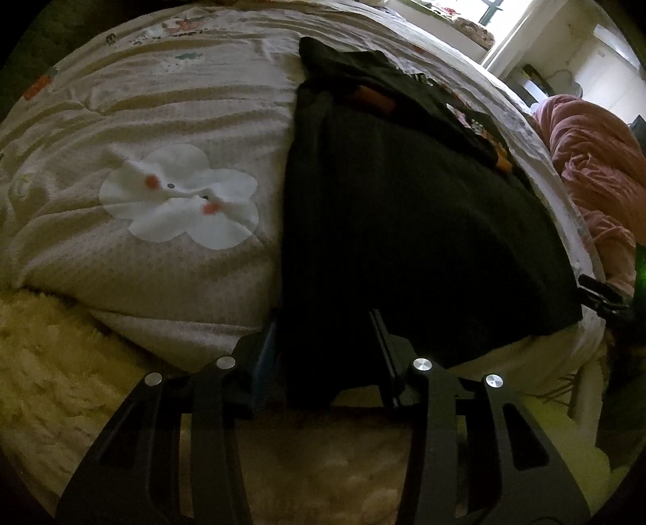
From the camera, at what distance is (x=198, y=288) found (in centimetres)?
10.4

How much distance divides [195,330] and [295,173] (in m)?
0.101

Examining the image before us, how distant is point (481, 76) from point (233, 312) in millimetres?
1486

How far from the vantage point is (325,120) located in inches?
6.71

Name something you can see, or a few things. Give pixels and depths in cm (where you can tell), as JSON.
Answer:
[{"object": "fluffy cream rug", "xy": [48, 363]}, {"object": "black garment", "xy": [403, 225], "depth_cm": 14.0}, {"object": "pale bed cover", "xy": [161, 101], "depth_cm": 14.5}]

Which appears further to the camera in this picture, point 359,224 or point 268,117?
point 268,117

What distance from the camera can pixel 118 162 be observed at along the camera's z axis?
0.105 meters

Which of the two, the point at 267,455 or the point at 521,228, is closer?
the point at 267,455

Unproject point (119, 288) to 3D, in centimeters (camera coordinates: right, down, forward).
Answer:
(-9.7, 1.5, 8.9)

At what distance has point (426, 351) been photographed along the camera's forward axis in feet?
0.423

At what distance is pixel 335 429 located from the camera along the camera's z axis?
4.45 inches

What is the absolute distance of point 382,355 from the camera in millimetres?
82

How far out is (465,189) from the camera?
0.192m

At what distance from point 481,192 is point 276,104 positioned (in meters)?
0.209

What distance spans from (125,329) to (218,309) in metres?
0.051

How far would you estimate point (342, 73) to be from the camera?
0.691ft

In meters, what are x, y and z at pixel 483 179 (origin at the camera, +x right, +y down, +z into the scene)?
(0.178, -0.086, 0.223)

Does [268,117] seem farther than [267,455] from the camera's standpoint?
Yes
